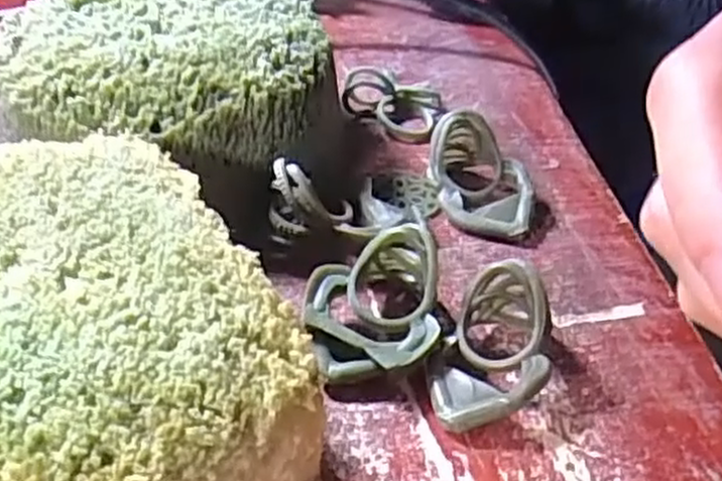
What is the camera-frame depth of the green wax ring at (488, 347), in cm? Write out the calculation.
Edges: (533, 266), (449, 431)
Actual size across the view ≈ 4.6 cm
Size in the image = √((533 - 449)² + (431 - 266)²) = 185 px
Focal length ≈ 760 px
Distance = focal length × actual size / size in the image = 760 × 4.6 / 185 = 18.9 cm
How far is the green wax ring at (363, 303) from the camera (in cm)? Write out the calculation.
Edges: (376, 234), (375, 377)
Actual size across the view ≈ 3.7 cm
Size in the image = √((376 - 375)² + (377 - 234)²) = 143 px
Distance = focal length × actual size / size in the image = 760 × 3.7 / 143 = 19.7 cm
